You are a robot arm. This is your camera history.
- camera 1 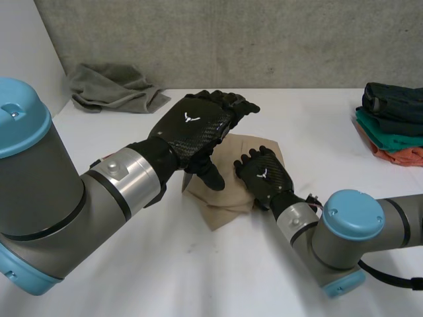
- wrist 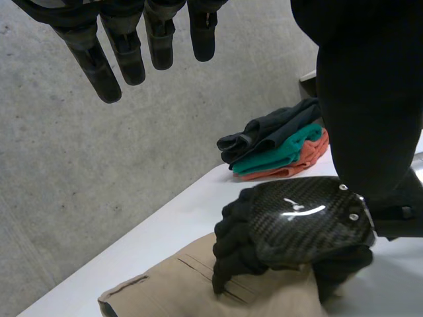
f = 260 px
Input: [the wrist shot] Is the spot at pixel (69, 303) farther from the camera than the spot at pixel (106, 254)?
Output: Nope
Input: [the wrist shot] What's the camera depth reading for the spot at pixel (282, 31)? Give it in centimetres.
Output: Approx. 158 cm
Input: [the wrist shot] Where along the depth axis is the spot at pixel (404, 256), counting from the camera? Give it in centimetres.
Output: Approx. 30 cm
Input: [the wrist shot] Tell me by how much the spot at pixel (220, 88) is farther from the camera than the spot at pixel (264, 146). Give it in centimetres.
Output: Approx. 49 cm
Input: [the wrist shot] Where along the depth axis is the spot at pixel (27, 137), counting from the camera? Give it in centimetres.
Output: Approx. 59 cm
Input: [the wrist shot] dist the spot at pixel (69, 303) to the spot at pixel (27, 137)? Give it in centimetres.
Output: Approx. 37 cm
